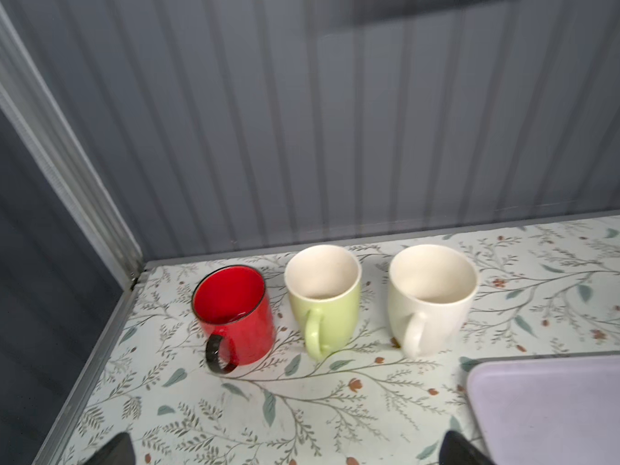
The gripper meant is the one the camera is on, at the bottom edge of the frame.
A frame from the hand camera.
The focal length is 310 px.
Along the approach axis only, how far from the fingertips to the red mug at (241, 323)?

20.9 cm.

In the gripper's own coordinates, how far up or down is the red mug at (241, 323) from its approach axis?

10.3 cm down.

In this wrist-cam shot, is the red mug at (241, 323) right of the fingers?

No.

